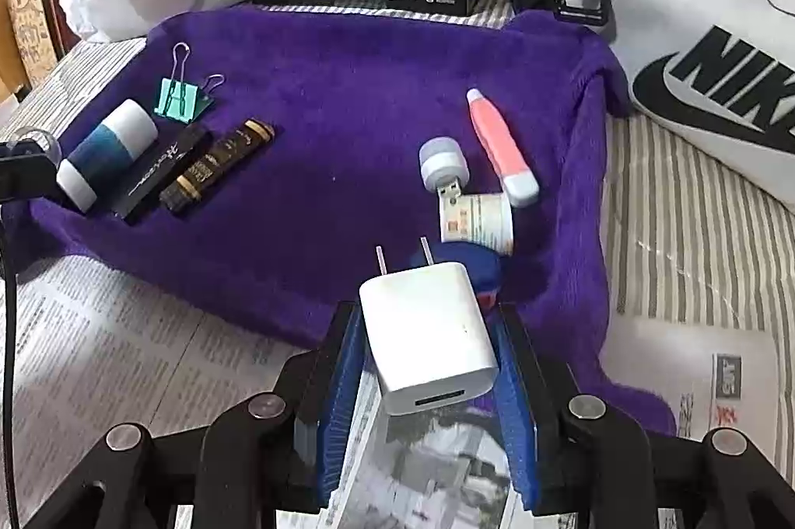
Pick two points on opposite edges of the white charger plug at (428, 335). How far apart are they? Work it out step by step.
True span ≈ 3.4 cm
Endpoints: (414, 269), (444, 405)
Span in pixels = √((444 − 414)² + (405 − 269)²) = 139 px
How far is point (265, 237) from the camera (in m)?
0.238
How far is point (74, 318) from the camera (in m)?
0.212
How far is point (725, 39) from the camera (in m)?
0.199
